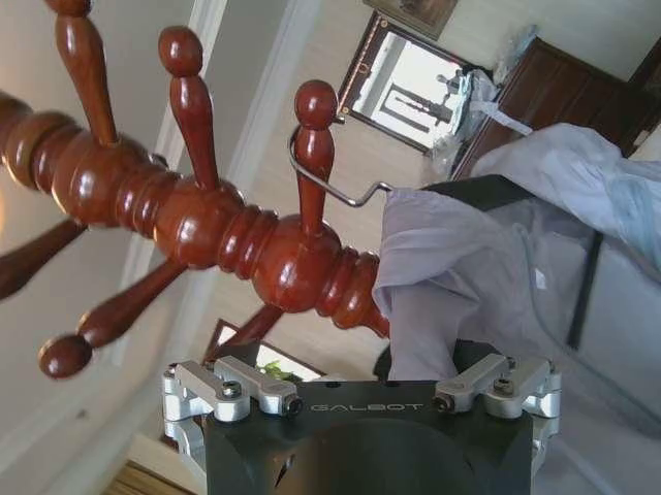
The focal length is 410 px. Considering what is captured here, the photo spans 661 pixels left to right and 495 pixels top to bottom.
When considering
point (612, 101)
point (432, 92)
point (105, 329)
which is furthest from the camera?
point (432, 92)

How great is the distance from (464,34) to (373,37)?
0.642m

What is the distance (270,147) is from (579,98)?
2.247 metres

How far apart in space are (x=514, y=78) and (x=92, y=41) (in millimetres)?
2705

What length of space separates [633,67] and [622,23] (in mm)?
294

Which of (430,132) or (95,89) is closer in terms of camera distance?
(95,89)

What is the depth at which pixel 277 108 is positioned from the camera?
3.292m

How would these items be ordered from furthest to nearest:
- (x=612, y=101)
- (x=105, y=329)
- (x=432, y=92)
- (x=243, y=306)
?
1. (x=243, y=306)
2. (x=432, y=92)
3. (x=612, y=101)
4. (x=105, y=329)

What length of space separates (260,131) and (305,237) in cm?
324.8

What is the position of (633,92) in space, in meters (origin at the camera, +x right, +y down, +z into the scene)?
(1.772, -0.944, 2.372)

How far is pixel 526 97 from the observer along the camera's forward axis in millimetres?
2501

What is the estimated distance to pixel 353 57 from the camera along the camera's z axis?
118.30 inches

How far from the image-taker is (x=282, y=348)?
4.183 metres

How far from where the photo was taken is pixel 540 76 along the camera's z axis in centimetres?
244.7

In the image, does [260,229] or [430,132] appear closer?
[260,229]

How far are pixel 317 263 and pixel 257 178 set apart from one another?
3343 mm

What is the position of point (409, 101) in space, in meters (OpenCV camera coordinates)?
(0.584, -1.141, 3.061)

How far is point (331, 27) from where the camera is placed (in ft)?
9.879

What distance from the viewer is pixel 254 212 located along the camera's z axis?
34.6 centimetres

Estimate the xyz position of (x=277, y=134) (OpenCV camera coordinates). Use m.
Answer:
(-0.455, -0.984, 3.384)

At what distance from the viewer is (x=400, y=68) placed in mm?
2995

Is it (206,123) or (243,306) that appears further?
(243,306)

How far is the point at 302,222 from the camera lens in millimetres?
332
